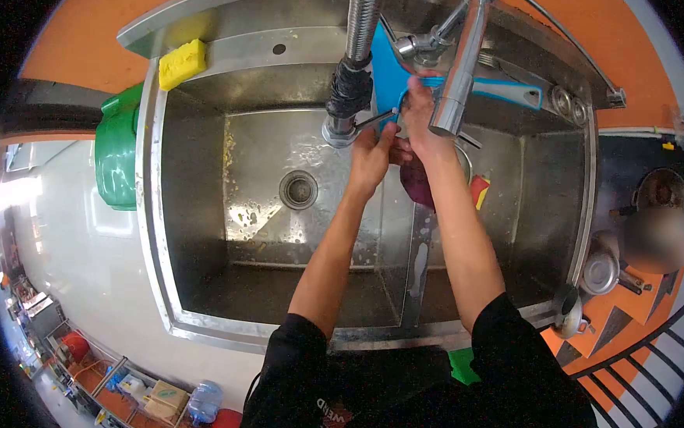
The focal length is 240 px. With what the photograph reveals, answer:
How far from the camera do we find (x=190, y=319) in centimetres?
44.4

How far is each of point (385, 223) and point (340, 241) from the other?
1.290 ft

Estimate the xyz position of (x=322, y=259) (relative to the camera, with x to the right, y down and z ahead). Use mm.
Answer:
(-27, 62, 322)

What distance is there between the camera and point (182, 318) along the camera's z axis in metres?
0.443

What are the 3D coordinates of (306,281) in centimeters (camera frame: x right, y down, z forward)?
(-4.9, 9.2, 31.6)

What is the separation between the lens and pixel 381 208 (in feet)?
2.314

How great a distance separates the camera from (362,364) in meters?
0.443

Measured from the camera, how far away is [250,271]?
744 mm

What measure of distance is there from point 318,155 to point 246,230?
0.324 meters

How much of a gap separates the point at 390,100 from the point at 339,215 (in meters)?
0.188

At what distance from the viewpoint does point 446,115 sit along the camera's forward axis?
17.6 centimetres

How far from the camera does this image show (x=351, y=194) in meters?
0.341

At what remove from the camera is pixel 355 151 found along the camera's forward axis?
1.172ft

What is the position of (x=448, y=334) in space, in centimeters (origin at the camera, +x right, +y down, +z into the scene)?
(25.0, 28.4, 47.2)

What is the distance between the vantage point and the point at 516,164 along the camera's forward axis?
68.8 centimetres
